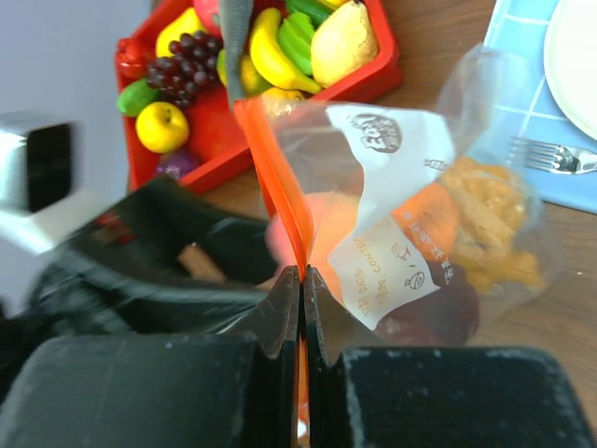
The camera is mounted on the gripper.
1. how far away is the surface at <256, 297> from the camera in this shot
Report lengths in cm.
17.4 centimetres
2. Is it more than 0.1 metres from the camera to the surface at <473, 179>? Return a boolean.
true
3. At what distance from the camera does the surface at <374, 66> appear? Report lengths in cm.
34.7 centimetres
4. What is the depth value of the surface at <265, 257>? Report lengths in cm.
24.6 centimetres
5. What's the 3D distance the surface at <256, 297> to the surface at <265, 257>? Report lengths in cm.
7.4 centimetres
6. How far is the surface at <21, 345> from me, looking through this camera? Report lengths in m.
0.192 metres
